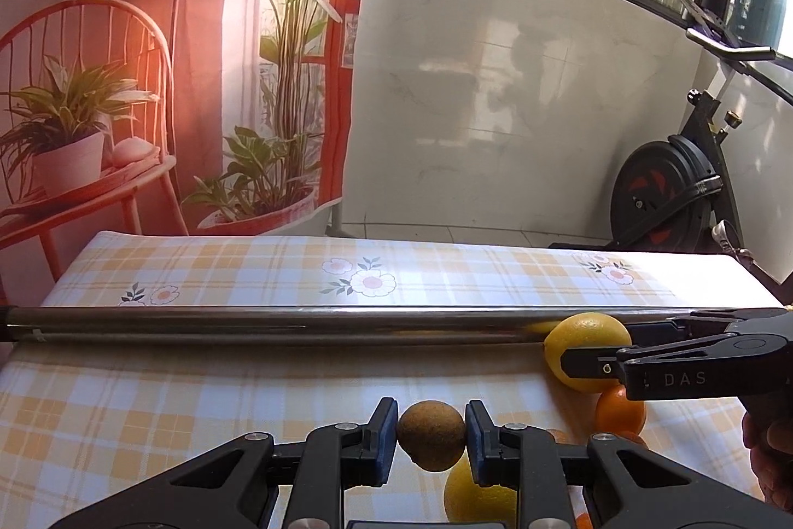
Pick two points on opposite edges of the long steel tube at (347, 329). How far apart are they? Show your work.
Physical span ≈ 2.5 cm
Endpoints: (347, 306), (347, 344)
Apparent span = 344 − 306 = 38 px
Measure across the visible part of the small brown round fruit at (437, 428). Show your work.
Physical span ≈ 2.3 cm
Endpoints: (410, 457), (456, 410)
Apparent span = √((456 − 410)² + (457 − 410)²) = 66 px
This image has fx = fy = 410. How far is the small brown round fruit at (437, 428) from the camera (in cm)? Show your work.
Distance = focal length × physical span / apparent span = 410 × 2.3 / 66 = 14.3 cm
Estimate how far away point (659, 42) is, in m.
1.085
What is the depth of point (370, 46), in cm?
101.8
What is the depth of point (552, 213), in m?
1.517
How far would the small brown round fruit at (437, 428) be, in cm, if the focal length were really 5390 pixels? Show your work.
Distance = focal length × physical span / apparent span = 5390 × 2.3 / 66 = 187.8 cm
